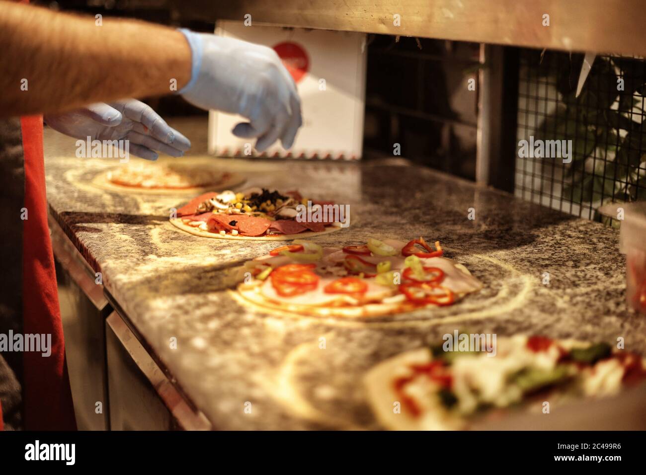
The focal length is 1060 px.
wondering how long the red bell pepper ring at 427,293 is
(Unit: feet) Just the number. 0.2
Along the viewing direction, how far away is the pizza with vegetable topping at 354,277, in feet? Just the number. 4.4
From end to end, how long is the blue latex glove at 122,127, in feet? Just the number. 0.8
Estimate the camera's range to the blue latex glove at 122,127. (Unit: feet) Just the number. 5.5
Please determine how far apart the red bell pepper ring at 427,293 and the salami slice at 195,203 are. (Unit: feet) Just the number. 1.7
